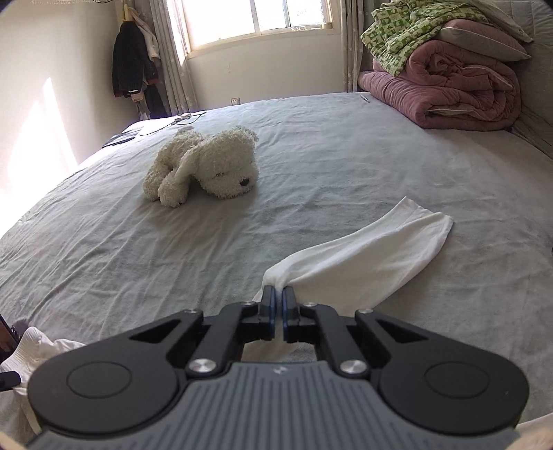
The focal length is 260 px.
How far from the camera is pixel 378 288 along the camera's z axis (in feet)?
0.76

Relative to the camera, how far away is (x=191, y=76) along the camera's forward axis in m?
2.04

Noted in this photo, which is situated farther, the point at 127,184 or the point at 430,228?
the point at 127,184

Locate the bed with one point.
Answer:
[311,155]

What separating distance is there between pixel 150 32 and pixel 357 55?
72.98 inches

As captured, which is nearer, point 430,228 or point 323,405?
point 323,405

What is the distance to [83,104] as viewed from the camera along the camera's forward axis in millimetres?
1453

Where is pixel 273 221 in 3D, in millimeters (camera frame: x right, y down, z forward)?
(-7, -13, 390)

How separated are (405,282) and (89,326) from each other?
401mm

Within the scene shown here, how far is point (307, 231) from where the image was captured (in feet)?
1.18

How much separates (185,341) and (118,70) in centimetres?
249.8

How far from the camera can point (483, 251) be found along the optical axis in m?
0.27

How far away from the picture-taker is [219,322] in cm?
7.9

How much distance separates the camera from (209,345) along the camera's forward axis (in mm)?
64

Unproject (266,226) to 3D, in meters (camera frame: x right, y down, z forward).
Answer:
(-0.017, -0.006, 0.384)

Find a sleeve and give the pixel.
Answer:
[373, 252]

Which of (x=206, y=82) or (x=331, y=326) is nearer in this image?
(x=331, y=326)

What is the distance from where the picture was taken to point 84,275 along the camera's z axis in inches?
13.52

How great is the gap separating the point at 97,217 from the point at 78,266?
0.595ft
